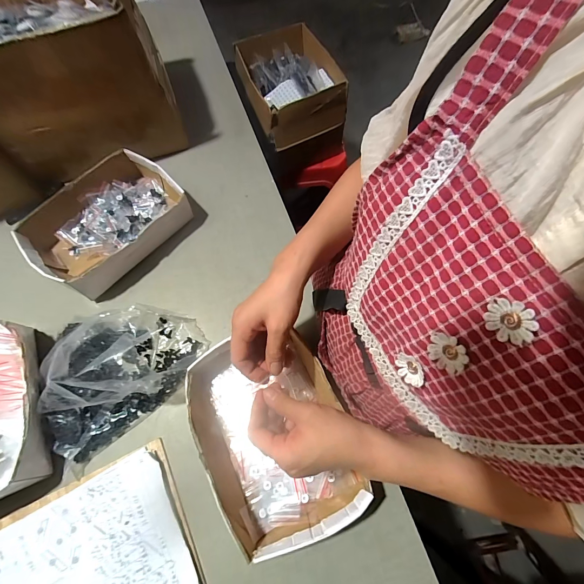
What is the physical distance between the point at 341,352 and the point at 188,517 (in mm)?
298

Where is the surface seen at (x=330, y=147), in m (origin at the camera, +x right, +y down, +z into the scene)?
(0.126, -0.470, 0.994)

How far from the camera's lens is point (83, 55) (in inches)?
17.28

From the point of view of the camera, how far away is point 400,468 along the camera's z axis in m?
0.298

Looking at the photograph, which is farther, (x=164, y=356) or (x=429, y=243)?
(x=164, y=356)

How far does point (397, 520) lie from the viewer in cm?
39.2

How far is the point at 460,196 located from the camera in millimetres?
189

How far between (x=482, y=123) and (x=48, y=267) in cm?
60.8

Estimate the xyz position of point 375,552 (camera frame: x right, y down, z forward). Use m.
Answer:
(0.106, 0.330, 0.386)

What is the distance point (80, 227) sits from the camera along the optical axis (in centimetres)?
56.0

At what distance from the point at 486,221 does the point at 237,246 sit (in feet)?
1.465

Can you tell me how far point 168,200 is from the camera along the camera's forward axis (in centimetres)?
59.3

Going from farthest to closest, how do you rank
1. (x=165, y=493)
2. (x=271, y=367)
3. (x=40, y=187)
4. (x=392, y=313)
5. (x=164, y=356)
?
1. (x=40, y=187)
2. (x=164, y=356)
3. (x=165, y=493)
4. (x=271, y=367)
5. (x=392, y=313)

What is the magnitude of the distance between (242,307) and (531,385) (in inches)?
10.32

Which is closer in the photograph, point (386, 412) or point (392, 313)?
point (392, 313)

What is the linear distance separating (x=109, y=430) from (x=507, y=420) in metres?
0.474

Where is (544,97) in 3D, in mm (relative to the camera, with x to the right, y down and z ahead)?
(130, -100, 157)

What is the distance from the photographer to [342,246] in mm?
414

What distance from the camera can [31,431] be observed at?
39.8cm

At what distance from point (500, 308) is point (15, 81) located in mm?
693

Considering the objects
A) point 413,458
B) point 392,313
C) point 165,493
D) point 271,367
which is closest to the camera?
point 392,313

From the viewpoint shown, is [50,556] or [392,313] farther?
[50,556]

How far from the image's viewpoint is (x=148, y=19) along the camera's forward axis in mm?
687
